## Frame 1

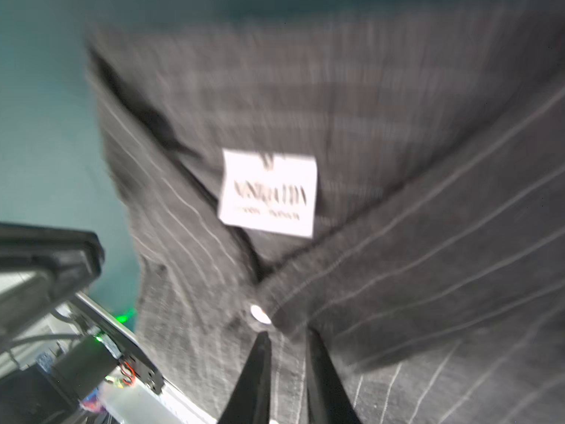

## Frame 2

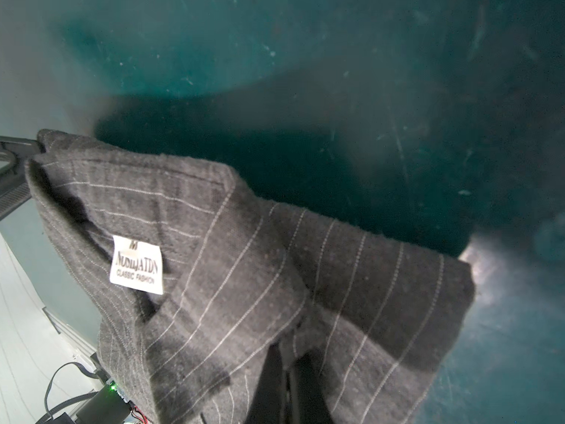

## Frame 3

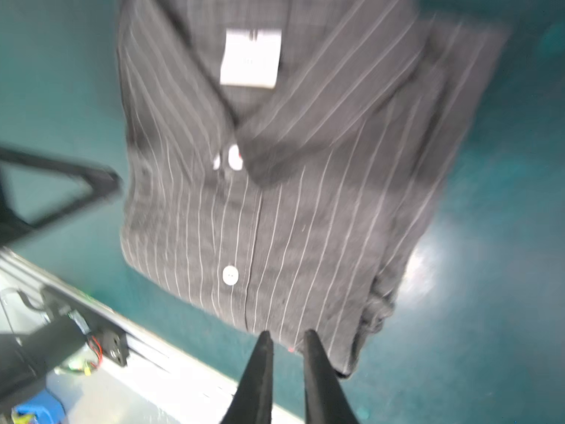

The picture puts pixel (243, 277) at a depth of 182 mm.
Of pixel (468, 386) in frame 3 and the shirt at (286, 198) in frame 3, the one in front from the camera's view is the shirt at (286, 198) in frame 3.
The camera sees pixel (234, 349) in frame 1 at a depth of 117 mm.
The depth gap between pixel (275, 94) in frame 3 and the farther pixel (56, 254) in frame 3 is 260 mm.
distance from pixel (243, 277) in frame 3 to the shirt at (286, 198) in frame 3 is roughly 67 mm
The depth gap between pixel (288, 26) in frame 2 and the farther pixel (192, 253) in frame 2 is 20 mm.
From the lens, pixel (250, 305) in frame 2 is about 88 mm away.
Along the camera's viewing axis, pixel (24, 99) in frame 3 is 299 mm out.
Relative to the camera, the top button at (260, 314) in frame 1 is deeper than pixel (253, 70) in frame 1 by 38 mm.
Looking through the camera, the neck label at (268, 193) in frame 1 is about 74 mm away.
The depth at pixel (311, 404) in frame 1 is 65 mm.
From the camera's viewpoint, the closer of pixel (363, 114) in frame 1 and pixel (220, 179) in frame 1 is pixel (363, 114) in frame 1.
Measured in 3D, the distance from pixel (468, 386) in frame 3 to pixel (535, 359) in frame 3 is 47 mm.
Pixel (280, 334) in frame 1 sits 98 mm from the camera.
